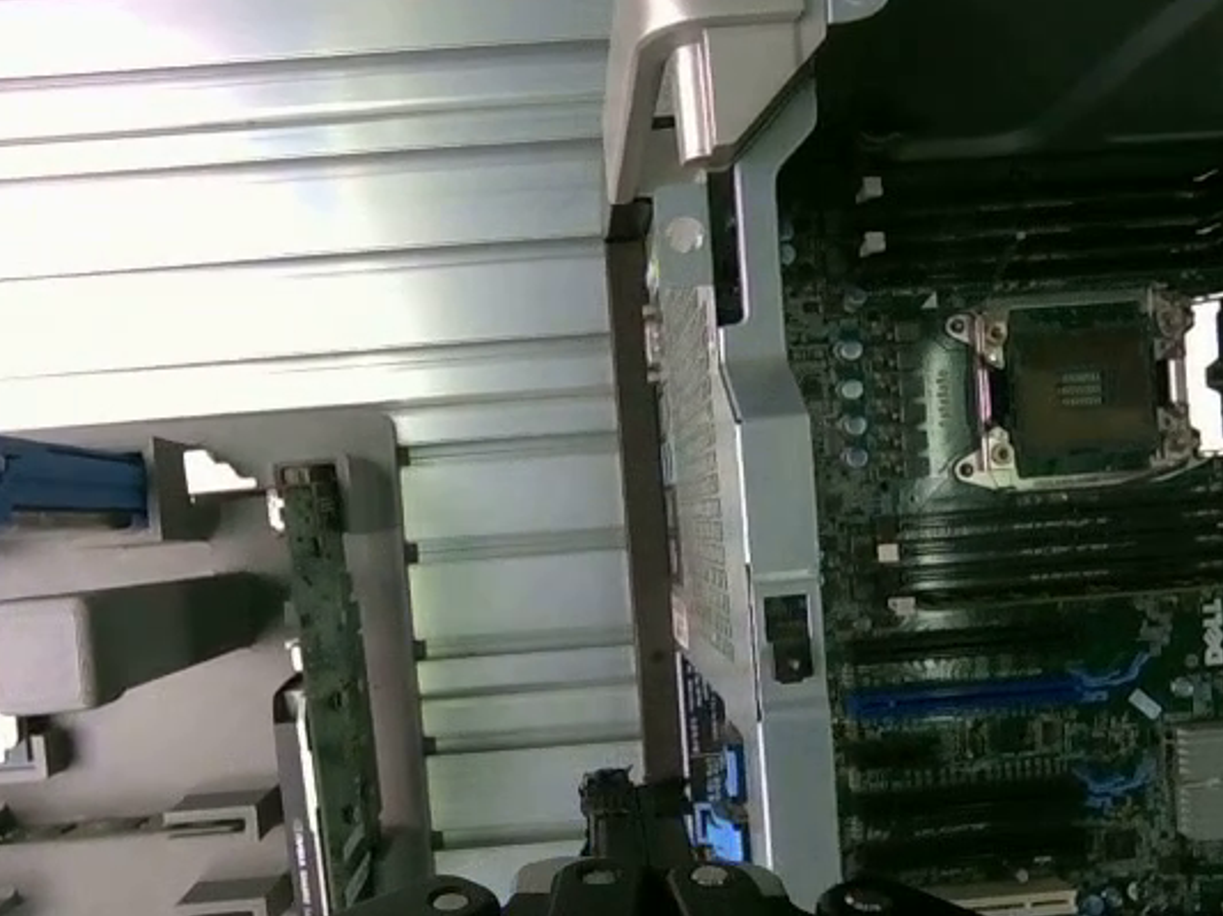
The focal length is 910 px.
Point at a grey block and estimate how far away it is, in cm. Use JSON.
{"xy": [69, 650], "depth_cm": 22.2}
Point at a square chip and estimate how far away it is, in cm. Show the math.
Pixel: (1084, 391)
Edges: (1081, 326), (1086, 471)
Apparent size = √((1086 − 1081)² + (471 − 326)²) = 145 px
Actual size ≈ 5.6 cm
Distance = focal length × actual size / apparent size = 910 × 5.6 / 145 = 35.1 cm
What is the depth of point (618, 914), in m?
0.099
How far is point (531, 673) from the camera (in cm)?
37.0
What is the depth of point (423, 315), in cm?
36.5
